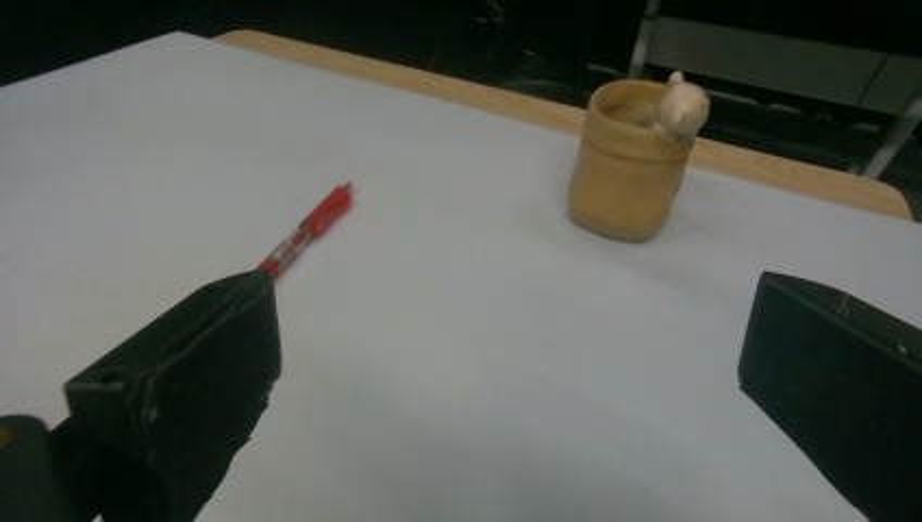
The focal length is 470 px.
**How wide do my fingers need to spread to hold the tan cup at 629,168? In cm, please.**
6.1 centimetres

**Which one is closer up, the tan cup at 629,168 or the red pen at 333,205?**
The tan cup

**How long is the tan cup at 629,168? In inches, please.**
4.3 inches

